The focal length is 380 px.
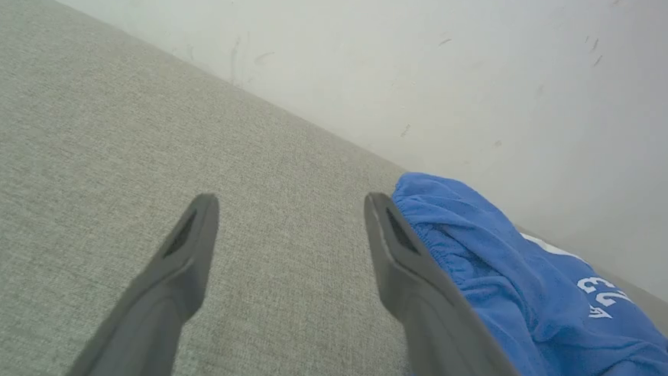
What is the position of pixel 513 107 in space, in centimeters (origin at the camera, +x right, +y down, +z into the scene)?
(23.7, -10.8, 51.3)

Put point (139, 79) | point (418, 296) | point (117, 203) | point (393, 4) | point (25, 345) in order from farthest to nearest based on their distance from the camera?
point (393, 4), point (139, 79), point (117, 203), point (25, 345), point (418, 296)

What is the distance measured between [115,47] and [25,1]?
0.096 metres

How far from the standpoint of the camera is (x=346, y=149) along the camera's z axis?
0.381m

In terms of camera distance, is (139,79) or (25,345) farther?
(139,79)

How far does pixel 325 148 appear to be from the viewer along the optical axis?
350 mm

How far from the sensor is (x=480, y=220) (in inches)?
11.36

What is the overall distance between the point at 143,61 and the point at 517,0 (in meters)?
0.415

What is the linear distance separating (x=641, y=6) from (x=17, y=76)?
61.6cm

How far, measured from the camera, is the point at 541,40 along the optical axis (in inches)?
18.14

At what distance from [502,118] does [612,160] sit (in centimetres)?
17.6

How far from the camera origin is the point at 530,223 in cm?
62.9

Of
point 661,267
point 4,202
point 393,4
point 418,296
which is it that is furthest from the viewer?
point 661,267

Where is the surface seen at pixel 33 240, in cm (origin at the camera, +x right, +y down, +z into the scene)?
(-13.0, 2.3, 15.5)

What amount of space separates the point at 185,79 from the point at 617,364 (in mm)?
373

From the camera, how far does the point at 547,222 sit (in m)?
0.626

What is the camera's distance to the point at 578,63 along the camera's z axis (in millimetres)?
475

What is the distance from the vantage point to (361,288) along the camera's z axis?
0.754 feet

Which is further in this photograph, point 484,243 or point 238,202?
point 484,243

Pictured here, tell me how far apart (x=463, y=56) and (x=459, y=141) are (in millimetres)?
123

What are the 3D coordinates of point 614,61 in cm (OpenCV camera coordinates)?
(34.6, -15.6, 47.2)

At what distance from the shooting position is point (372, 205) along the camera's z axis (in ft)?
0.320
